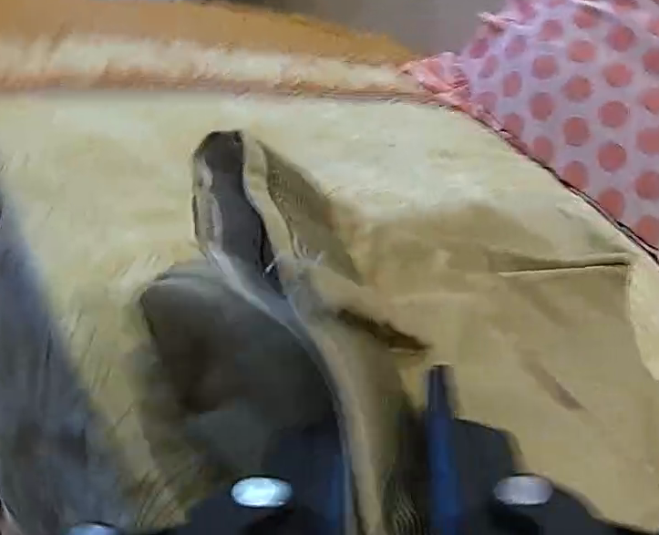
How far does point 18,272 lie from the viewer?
0.602ft

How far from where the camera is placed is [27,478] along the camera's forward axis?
0.689 ft

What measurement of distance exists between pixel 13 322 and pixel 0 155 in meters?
0.075

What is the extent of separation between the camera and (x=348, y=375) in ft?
0.327

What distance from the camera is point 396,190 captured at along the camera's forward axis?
329mm

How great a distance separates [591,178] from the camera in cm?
48.3

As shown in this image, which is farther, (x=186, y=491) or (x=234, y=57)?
(x=234, y=57)

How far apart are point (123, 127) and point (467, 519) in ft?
0.832

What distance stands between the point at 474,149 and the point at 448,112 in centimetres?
8.7

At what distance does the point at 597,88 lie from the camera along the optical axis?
18.70 inches

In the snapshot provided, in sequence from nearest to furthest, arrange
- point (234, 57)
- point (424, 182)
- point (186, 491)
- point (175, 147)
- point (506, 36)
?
point (186, 491)
point (175, 147)
point (424, 182)
point (234, 57)
point (506, 36)

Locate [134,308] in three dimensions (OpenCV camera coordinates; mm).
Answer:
(-65, 14, 179)

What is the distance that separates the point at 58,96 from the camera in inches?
10.50

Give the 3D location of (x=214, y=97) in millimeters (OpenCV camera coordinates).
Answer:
(-74, -106, 338)

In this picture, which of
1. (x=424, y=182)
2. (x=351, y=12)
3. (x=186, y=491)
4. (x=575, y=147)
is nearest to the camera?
(x=186, y=491)

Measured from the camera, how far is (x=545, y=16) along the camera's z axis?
516mm

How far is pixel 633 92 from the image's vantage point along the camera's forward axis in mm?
455

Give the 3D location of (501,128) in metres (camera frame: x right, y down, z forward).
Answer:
(0.177, -0.144, 0.550)

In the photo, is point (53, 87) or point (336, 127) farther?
point (336, 127)

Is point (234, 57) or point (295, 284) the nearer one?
point (295, 284)

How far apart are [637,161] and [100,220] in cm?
45.1

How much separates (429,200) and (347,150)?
0.200ft

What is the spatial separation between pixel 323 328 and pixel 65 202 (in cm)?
15.1
